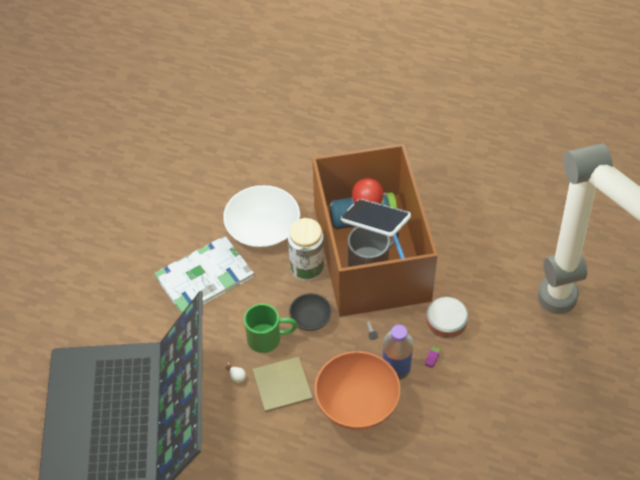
Question: Determine whether the bowl located at (310,311) is positioned at a distance of less than 4 ft from the camera.
Answer: no

Question: What's the distance from my viewpoint to the can located at (447,317)?
Answer: 7.5 ft

Question: What depth does the camera see point (466,315) at?
Answer: 7.5 ft

